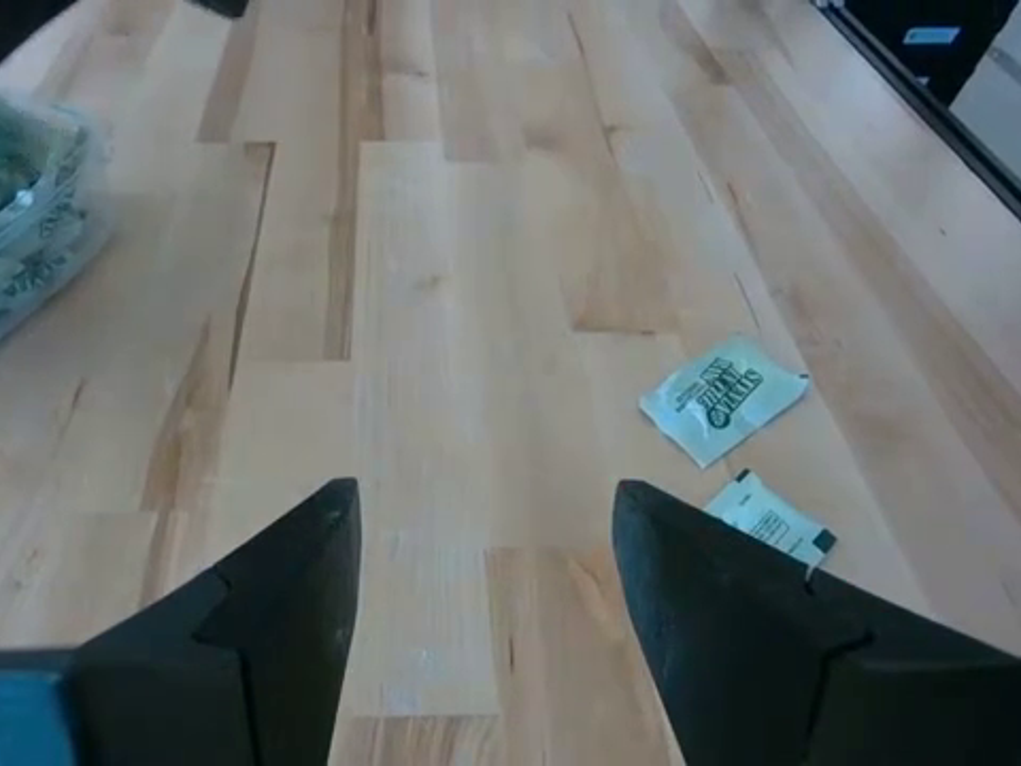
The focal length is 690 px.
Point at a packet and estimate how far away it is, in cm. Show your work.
Position in the image: (726, 394)
Edge pixels: (698, 357), (752, 431)
Span in pixels = √((752 - 698)² + (431 - 357)²) = 92 px
Real span ≈ 3.4 cm
Depth = focal length · real span / span in pixels = 690 · 3.4 / 92 = 25.5 cm
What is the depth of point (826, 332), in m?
0.277
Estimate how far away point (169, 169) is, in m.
0.342
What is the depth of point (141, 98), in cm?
38.5
